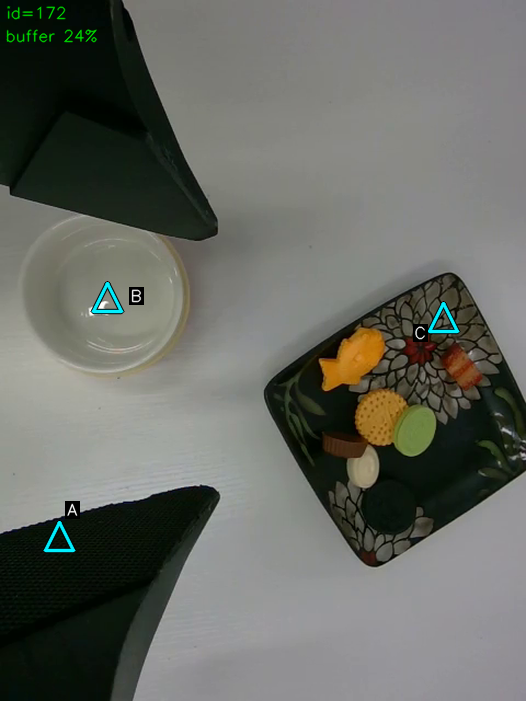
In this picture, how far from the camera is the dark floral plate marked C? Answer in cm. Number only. 35.9
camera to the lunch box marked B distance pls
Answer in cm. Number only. 33.1
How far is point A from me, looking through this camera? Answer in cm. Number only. 10.6
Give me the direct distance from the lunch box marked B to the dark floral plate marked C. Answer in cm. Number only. 27.4
